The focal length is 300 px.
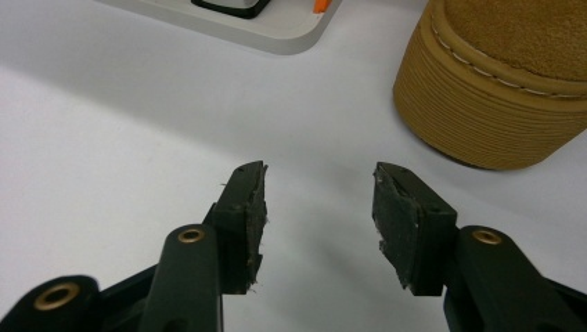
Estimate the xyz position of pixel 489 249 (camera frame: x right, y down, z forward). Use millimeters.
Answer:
(41, 18, 62)

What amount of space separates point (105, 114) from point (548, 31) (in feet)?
0.673

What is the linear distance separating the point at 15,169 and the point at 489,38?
0.227 metres

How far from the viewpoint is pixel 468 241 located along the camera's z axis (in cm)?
6.5

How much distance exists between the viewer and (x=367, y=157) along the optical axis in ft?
0.494

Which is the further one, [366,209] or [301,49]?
[301,49]

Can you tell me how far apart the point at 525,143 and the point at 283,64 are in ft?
0.421

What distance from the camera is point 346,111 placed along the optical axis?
0.537 ft

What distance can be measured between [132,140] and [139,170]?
0.020 m

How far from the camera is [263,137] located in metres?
0.159

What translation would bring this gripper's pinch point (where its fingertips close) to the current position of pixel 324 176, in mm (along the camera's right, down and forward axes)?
(7, -1, 34)

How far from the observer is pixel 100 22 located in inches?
8.25

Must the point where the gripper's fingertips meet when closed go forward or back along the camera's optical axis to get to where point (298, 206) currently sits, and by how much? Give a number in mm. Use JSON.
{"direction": "forward", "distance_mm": 28}

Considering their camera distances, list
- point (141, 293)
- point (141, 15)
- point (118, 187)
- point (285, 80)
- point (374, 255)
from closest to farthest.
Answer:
point (141, 293)
point (374, 255)
point (118, 187)
point (285, 80)
point (141, 15)

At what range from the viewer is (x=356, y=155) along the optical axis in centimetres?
15.1

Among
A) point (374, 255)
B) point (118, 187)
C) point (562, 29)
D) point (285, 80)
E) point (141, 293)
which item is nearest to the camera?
point (141, 293)

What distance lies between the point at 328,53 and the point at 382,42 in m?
0.035

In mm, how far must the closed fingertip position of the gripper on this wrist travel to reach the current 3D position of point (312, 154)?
42

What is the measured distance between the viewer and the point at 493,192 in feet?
0.456

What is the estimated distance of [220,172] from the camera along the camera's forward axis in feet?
0.494

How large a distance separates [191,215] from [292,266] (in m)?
0.053

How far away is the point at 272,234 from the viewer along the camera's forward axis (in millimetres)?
135

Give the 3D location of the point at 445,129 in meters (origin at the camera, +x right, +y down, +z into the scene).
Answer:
(0.067, -0.016, 0.132)

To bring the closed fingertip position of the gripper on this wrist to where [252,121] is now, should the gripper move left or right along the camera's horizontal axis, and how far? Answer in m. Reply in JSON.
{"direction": "left", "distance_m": 0.031}

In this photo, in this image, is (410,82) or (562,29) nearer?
(562,29)

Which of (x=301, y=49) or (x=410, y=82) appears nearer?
(x=410, y=82)

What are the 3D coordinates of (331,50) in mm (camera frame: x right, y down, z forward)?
(24, -71, 185)
